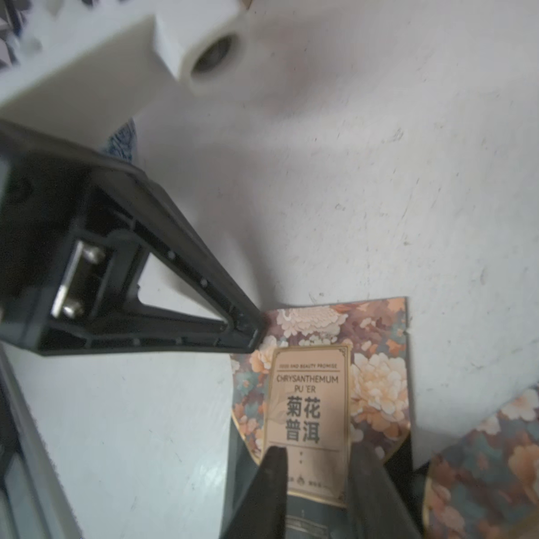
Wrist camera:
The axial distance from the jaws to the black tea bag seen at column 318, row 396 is 0.8 inches.
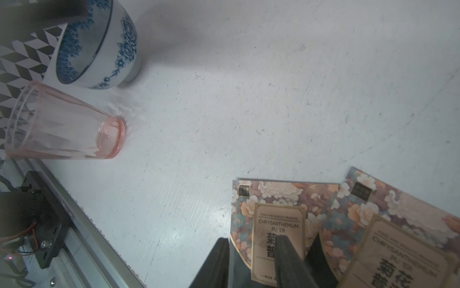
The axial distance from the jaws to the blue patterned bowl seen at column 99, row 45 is 5.2 inches.
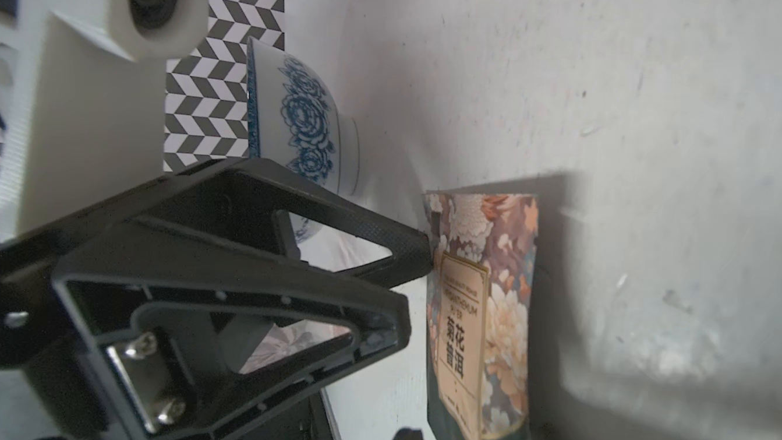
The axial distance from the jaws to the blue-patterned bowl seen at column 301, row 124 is 5.0 inches.
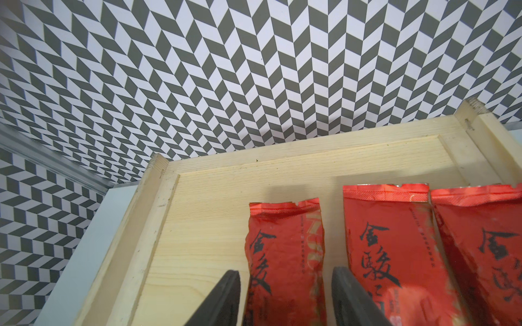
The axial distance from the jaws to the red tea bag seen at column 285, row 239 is 0.5 inches.
